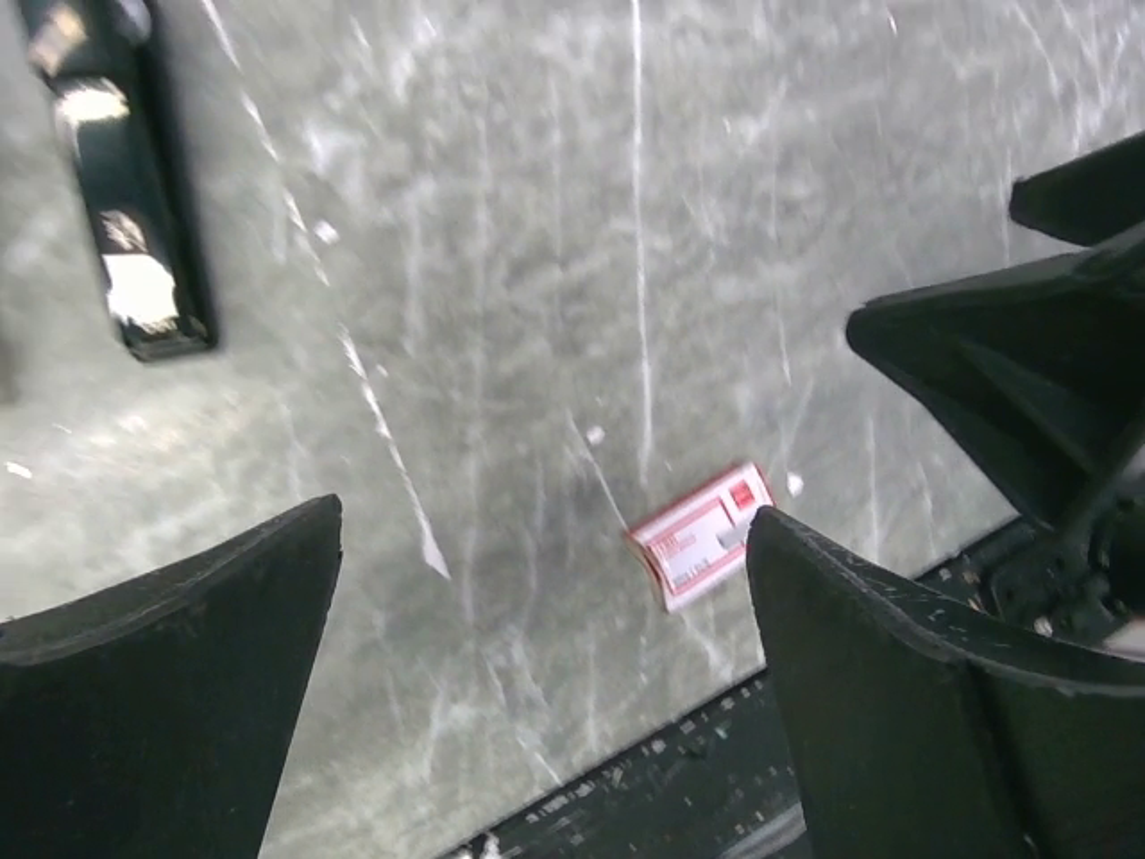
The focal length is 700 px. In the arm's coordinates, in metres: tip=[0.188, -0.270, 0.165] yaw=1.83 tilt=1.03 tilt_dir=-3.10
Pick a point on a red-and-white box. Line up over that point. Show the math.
Red-and-white box: pixel (689, 544)
Spot straight below the gripper: (435, 512)
Offset right in the image ~ 0.111 m
Offset up in the image ~ -0.012 m
Image right, in the arm's axes = (cos(yaw), sin(yaw)) = (cos(1.83), sin(1.83)) = (-0.256, 0.967)
Image up, in the arm's axes = (-sin(yaw), cos(yaw)) = (-0.967, -0.256)
Move = offset right * image right + offset up * image up = 0.111 * (-0.256, 0.967) + (-0.012) * (-0.967, -0.256) = (-0.017, 0.110) m
Target = tip + move = (0.188, -0.270) + (-0.017, 0.110) = (0.171, -0.160) m
Distance to move = sqrt((-0.017)**2 + 0.110**2) = 0.111 m
Lined up to begin with (within 0.02 m)? 0.111 >= 0.02, so no
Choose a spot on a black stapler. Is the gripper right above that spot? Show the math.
Black stapler: pixel (93, 49)
Spot straight below the gripper: (435, 512)
Offset right in the image ~ -0.119 m
Offset up in the image ~ 0.140 m
Image right, in the arm's axes = (cos(yaw), sin(yaw)) = (cos(1.83), sin(1.83)) = (-0.256, 0.967)
Image up, in the arm's axes = (-sin(yaw), cos(yaw)) = (-0.967, -0.256)
Move = offset right * image right + offset up * image up = -0.119 * (-0.256, 0.967) + 0.140 * (-0.967, -0.256) = (-0.105, -0.151) m
Target = tip + move = (0.188, -0.270) + (-0.105, -0.151) = (0.083, -0.421) m
Distance to move = sqrt((-0.105)**2 + (-0.151)**2) = 0.184 m
Lined up (within 0.02 m)? 0.184 >= 0.02, so no
